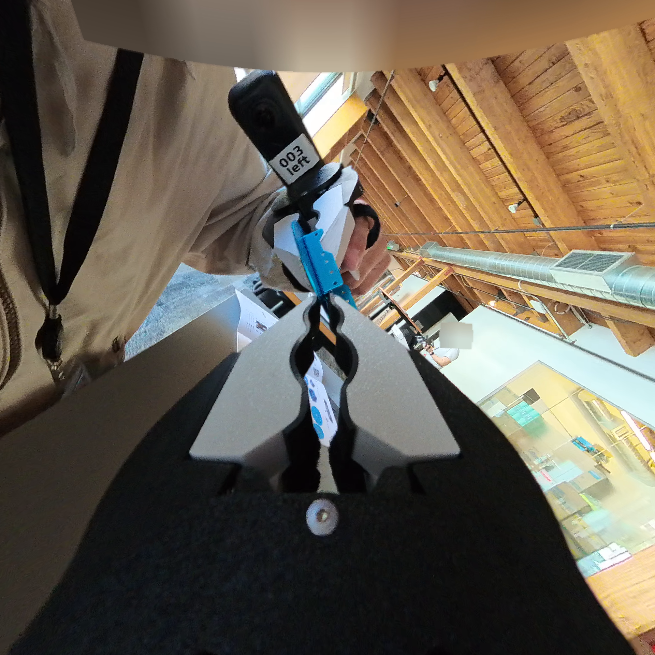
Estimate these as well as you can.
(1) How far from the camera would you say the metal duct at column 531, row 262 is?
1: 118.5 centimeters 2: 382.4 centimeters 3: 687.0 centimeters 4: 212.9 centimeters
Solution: 2
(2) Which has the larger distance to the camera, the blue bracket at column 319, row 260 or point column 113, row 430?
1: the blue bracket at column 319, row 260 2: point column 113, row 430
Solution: 2
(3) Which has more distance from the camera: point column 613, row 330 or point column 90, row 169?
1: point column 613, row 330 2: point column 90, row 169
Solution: 1
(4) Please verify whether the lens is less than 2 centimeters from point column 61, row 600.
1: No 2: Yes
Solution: 1
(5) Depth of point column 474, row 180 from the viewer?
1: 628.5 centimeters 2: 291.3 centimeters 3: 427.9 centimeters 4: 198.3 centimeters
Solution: 3
